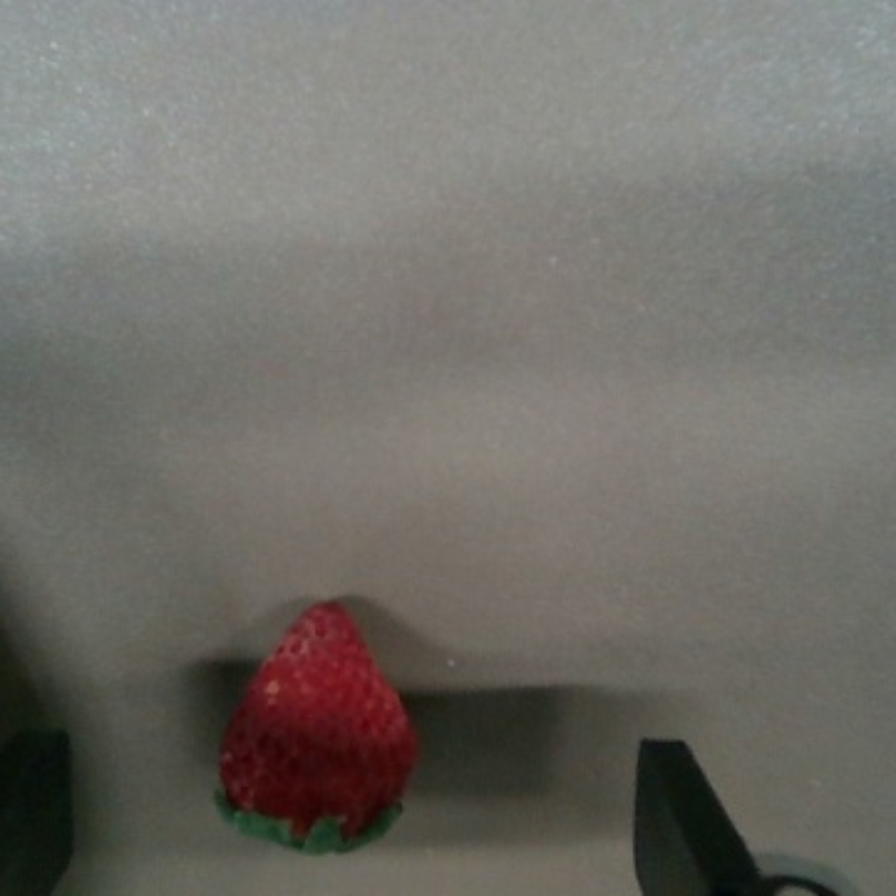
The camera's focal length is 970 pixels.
Could you tell me the side and height adjustment to line the gripper up with the red strawberry at (318, 733)? Answer: You'd go 0.4 cm left and 1.8 cm up.
